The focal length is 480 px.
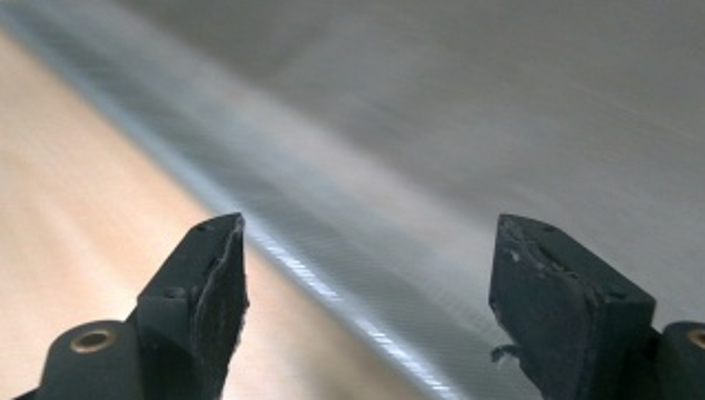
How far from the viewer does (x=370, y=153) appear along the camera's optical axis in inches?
6.55

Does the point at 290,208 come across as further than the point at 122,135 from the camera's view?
No

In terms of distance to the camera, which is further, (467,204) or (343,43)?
(343,43)

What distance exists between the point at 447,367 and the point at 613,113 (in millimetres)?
98

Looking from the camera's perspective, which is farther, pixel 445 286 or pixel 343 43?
pixel 343 43

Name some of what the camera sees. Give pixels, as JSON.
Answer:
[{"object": "silver mesh sheet", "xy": [577, 93]}]

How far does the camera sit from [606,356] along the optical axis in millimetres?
69

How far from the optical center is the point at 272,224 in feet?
0.515

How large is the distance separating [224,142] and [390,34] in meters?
0.081

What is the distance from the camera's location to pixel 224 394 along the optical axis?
0.128 metres

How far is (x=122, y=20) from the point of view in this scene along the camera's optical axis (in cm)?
24.5

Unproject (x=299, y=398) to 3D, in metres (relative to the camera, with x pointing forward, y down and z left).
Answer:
(0.124, 0.052, 0.014)

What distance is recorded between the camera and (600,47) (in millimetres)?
175

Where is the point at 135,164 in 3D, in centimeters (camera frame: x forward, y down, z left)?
(18.4, -1.4, 8.5)

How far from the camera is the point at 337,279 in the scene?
0.465 feet

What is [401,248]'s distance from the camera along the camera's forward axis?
14.4 cm

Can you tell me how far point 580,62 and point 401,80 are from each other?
0.203ft
